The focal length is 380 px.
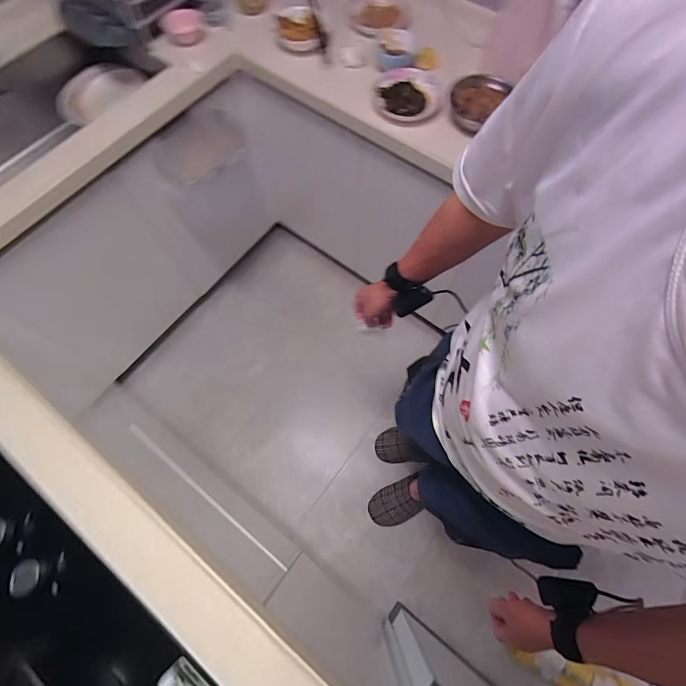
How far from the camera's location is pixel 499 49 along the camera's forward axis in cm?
94.3

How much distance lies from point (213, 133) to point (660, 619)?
1.40 metres

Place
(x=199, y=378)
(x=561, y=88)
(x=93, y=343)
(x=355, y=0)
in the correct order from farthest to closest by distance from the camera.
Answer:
(x=199, y=378) > (x=93, y=343) > (x=355, y=0) > (x=561, y=88)

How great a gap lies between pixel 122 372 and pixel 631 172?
1.64 meters

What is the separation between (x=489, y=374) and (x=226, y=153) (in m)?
1.12

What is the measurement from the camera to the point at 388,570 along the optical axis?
126.9 cm

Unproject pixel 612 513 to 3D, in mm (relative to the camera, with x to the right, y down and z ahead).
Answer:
(187, 118, 262)

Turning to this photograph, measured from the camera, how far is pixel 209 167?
1181mm

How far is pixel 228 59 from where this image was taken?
104.5 centimetres

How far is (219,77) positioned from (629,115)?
1.18 metres

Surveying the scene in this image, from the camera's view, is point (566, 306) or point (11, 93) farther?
point (11, 93)

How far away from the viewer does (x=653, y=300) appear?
0.20 metres

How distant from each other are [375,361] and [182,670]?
1.16 m

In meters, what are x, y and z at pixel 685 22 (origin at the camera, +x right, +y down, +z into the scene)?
(0.160, -0.150, 0.176)

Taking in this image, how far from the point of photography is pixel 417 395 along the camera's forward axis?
714 millimetres

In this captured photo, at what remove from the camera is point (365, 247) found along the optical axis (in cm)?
179.4

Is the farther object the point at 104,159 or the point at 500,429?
the point at 104,159

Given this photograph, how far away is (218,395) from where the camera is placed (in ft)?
5.00

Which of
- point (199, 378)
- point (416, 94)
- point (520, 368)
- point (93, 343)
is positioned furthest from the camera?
point (199, 378)

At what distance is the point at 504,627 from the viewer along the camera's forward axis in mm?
589

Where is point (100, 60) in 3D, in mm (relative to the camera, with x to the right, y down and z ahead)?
(-761, -886, 1184)

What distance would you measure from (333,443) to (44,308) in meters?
1.05
